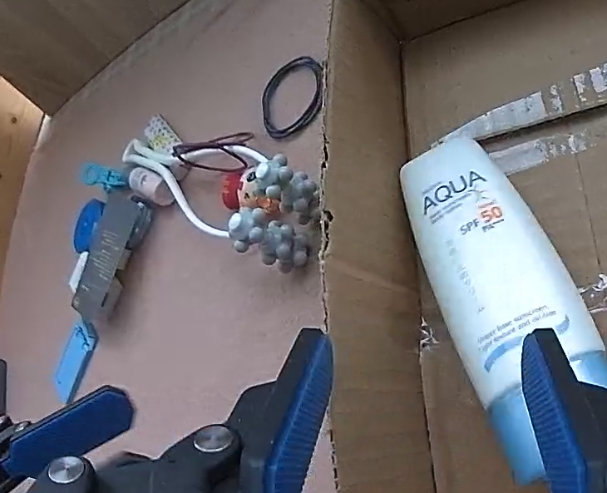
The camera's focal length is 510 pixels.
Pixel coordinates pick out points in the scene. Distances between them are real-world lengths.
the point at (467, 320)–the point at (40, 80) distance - 65 cm
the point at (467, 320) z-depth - 17 cm
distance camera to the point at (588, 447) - 7 cm
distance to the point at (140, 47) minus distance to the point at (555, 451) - 44 cm
